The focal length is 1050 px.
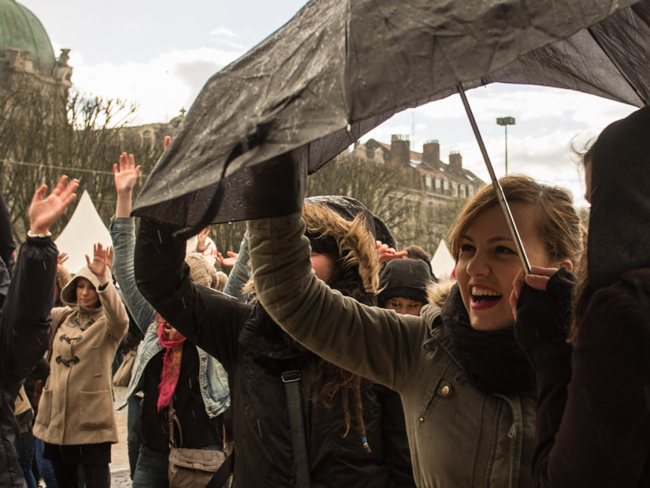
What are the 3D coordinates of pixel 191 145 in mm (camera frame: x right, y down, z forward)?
(-238, -178, 1927)

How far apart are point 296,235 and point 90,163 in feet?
96.6

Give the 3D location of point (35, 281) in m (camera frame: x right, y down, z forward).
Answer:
(-1.09, 0.14, 4.13)

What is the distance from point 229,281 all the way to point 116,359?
7.06m

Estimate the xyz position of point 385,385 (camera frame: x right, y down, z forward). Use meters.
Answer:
(0.17, 0.40, 2.96)

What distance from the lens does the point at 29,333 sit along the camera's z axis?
421cm

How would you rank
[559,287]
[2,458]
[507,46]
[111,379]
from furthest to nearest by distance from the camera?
[111,379], [2,458], [559,287], [507,46]

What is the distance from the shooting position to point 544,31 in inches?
66.5

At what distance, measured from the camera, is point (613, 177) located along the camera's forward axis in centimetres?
191

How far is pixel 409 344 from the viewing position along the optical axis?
297cm

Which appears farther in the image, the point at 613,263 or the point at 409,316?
the point at 409,316

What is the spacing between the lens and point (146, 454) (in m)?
5.73

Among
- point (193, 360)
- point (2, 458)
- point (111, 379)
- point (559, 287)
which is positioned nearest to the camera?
point (559, 287)

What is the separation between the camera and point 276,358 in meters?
3.57

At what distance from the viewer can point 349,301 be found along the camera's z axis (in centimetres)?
298

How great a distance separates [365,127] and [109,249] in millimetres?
3822

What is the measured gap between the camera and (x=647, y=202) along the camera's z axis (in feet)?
6.10

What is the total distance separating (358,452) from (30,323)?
1.45 m

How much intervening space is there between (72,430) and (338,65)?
5304 millimetres

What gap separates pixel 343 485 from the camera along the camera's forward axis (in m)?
3.49

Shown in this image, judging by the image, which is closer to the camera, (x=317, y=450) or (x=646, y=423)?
(x=646, y=423)

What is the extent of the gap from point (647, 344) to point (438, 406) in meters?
1.09

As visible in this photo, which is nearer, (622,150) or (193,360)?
(622,150)
